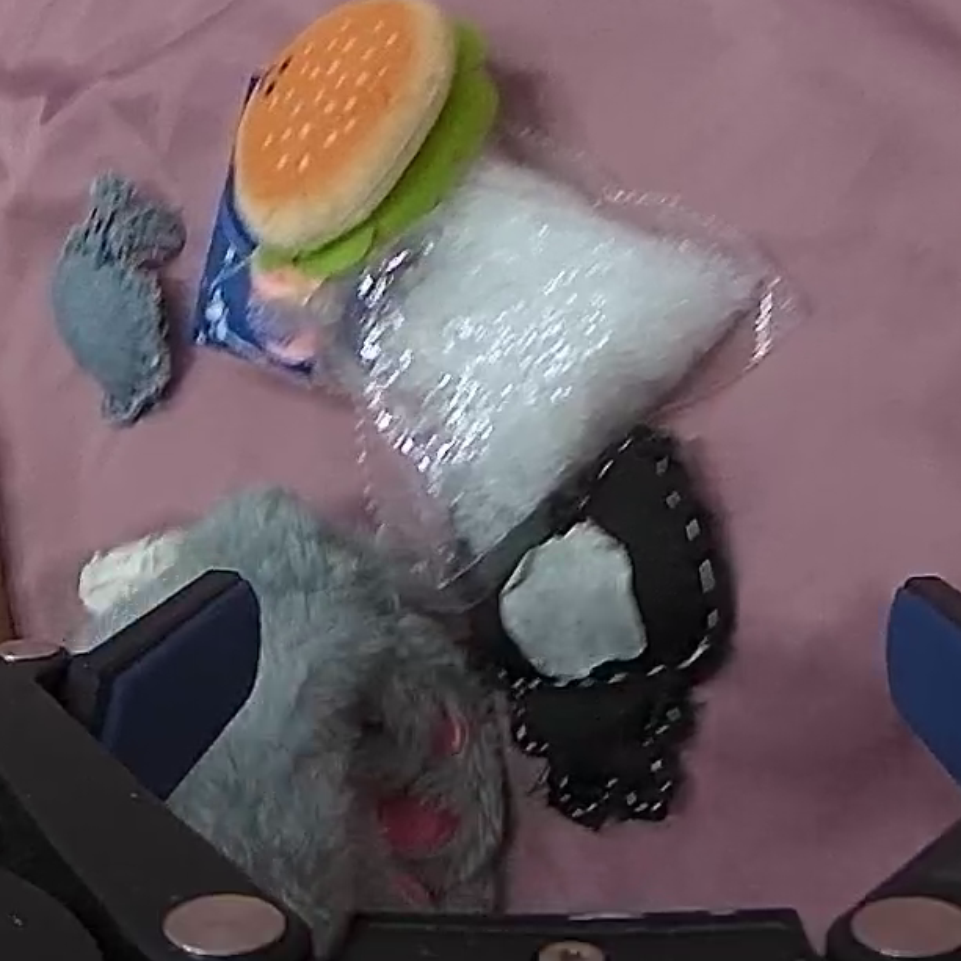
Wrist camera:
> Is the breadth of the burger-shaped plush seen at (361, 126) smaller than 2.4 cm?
no
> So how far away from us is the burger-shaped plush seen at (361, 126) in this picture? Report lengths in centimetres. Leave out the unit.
22.0
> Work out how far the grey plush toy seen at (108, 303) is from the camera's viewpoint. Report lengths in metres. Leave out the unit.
0.314
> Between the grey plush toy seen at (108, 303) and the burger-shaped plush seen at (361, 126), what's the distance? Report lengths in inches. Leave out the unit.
5.3
